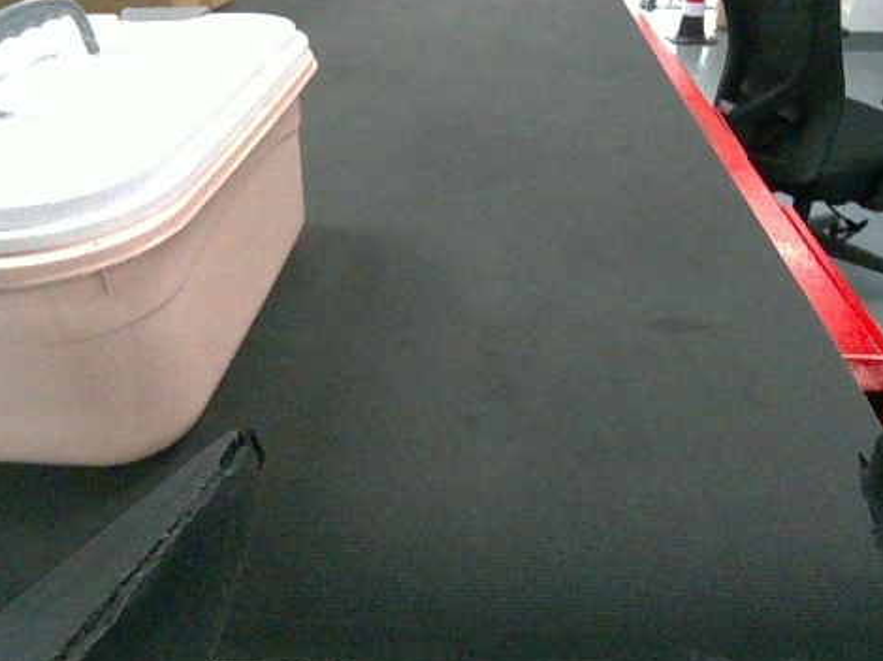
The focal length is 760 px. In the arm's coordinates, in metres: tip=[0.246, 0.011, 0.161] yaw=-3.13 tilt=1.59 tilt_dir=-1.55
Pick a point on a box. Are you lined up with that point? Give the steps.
Box: at (64, 343)
Where the gripper would land, going straight down: below the image
Gap right in the image ≈ -0.191 m
Gap up in the image ≈ 0.185 m
Image right, in the arm's axes = (cos(yaw), sin(yaw)) = (cos(-3.13), sin(-3.13)) = (-1.000, -0.012)
Image up, in the arm's axes = (-sin(yaw), cos(yaw)) = (0.012, -1.000)
Move = gap right * image right + gap up * image up = -0.191 * (-1.000, -0.012) + 0.185 * (0.012, -1.000) = (0.193, -0.183) m
Target = tip + move = (0.246, 0.011) + (0.193, -0.183) = (0.439, -0.172) m
Distance to move = sqrt(0.193^2 + (-0.183)^2) = 0.266 m
Lined up (within 0.02 m)? 0.266 >= 0.02, so no
